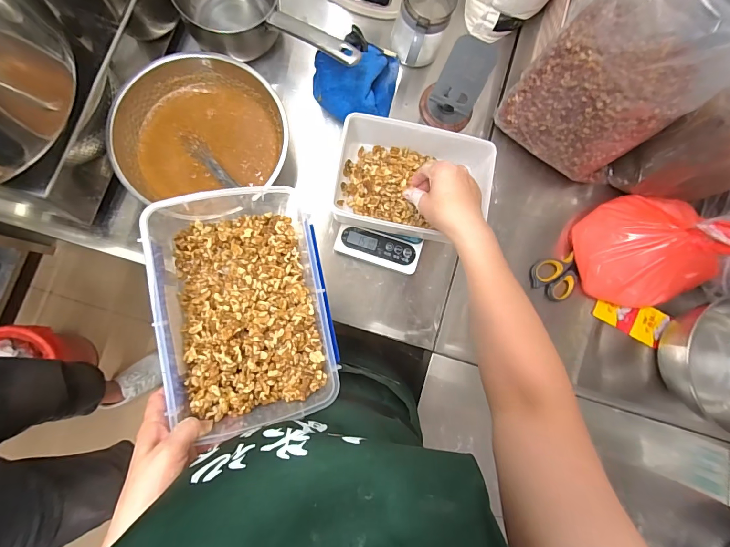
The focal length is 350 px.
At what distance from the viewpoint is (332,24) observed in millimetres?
763

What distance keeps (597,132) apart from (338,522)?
586mm

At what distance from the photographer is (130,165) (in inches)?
19.62

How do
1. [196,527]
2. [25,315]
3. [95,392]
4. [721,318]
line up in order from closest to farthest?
[196,527] → [721,318] → [95,392] → [25,315]

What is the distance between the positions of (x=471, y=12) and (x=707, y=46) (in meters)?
0.359

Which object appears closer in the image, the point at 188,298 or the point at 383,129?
the point at 188,298

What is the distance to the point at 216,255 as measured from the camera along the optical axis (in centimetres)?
43.3

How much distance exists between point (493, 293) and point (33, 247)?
1597mm

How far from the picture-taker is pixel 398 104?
2.288 feet

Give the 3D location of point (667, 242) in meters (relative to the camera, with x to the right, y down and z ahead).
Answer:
(0.444, -0.045, 0.526)

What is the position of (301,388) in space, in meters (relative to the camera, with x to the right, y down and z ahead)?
(-0.072, 0.131, 0.403)

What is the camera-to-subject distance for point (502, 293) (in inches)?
14.60

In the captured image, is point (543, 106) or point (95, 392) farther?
point (95, 392)

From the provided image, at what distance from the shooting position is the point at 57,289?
1284 millimetres

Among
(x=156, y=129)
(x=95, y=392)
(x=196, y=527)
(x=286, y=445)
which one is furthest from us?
(x=95, y=392)

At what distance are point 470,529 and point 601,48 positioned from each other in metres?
0.556

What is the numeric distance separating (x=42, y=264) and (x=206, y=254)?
129.0 centimetres

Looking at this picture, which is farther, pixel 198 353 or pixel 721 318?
pixel 721 318

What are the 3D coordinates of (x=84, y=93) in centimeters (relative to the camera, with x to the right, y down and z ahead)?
(-37.2, -23.9, 46.3)

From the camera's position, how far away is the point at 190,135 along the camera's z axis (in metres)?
0.524

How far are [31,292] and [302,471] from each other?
1535 mm

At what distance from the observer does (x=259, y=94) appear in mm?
536

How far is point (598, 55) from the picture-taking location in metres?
0.458
